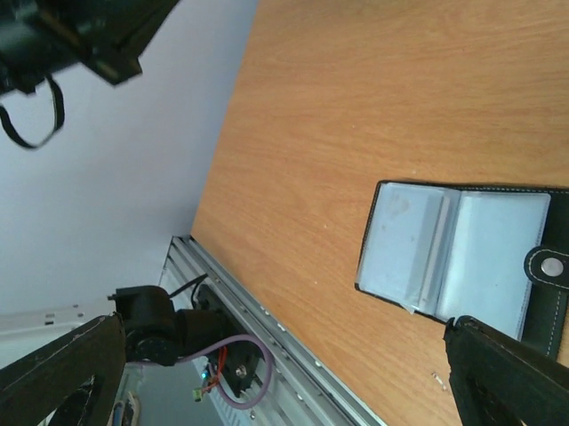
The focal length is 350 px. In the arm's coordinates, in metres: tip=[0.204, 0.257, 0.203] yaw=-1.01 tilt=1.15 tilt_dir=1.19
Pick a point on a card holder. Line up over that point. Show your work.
Card holder: at (538, 314)
Going straight down, the gripper lands at: (542, 343)
Offset right in the image ~ 0.003 m
Offset up in the image ~ 0.016 m
Image right, in the arm's axes = (cos(yaw), sin(yaw)) = (cos(-1.01), sin(-1.01)) = (0.532, -0.847)
Image up, in the arm's axes = (-sin(yaw), cos(yaw)) = (0.847, 0.532)
Move = offset right * image right + offset up * image up = 0.003 * (0.532, -0.847) + 0.016 * (0.847, 0.532) = (0.015, 0.006) m
Target = tip + move = (0.204, 0.257) + (0.015, 0.006) = (0.219, 0.263) m
Distance to move = sqrt(0.015**2 + 0.006**2) = 0.016 m
Lined up before the move (within 0.02 m)? 0.016 < 0.02, so yes
